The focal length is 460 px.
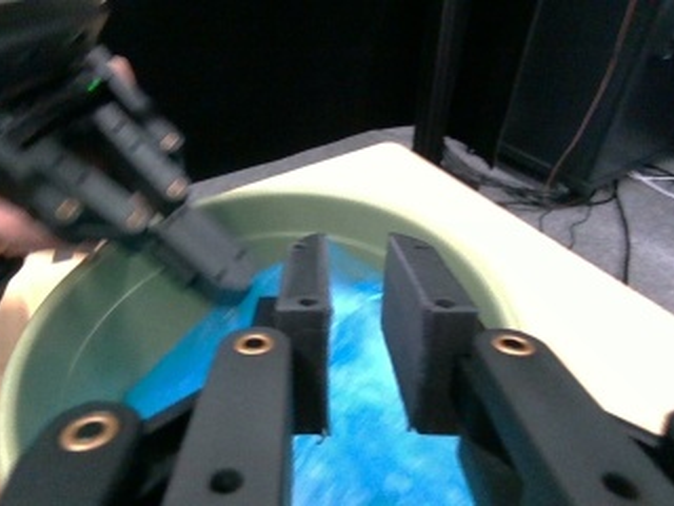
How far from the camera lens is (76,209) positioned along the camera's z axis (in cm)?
15.3

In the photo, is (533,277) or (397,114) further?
(397,114)

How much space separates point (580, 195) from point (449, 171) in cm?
46.0

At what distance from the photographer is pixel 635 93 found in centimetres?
138.0

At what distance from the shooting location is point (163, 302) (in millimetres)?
265

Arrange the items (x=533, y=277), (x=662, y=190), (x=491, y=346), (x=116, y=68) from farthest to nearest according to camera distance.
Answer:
1. (x=662, y=190)
2. (x=533, y=277)
3. (x=116, y=68)
4. (x=491, y=346)

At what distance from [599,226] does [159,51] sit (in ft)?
4.871

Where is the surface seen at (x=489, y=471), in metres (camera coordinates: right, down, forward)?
(0.021, 0.030, 0.064)

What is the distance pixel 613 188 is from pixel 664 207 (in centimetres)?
17.1

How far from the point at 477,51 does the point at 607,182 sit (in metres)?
0.660

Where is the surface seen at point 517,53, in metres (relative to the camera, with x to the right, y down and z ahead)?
(0.529, -0.587, 1.375)

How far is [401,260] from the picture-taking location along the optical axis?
94mm

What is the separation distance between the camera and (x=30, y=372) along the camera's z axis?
181mm

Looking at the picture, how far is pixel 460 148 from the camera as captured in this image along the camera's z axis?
5.978 ft

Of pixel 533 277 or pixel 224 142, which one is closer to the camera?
pixel 533 277

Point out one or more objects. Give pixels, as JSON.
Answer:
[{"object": "bag", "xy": [361, 348]}]

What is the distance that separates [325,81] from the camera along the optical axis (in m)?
1.518

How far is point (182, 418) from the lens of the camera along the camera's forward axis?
6.2 centimetres
